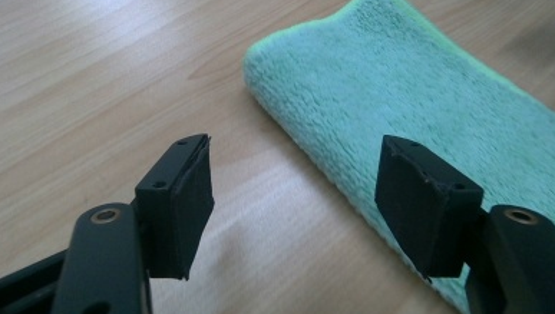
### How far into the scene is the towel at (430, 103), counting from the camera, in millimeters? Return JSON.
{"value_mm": 176}

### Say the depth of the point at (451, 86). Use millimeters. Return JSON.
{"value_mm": 183}

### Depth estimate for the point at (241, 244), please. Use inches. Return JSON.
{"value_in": 5.6}

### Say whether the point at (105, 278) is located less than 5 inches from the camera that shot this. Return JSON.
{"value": true}

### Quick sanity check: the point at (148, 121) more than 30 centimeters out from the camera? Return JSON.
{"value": false}

